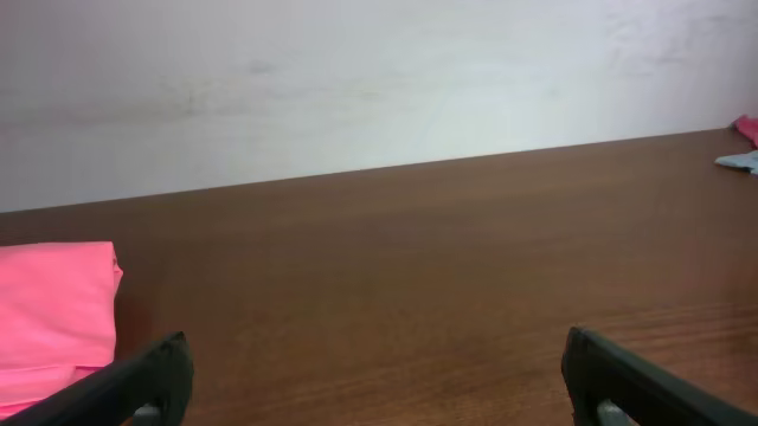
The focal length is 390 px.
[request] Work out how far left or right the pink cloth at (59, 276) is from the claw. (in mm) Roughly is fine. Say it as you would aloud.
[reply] Left by two hundred seventy-one millimetres
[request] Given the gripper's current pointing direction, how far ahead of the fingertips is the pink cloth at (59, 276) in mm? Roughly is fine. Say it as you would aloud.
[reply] One hundred ninety-four millimetres
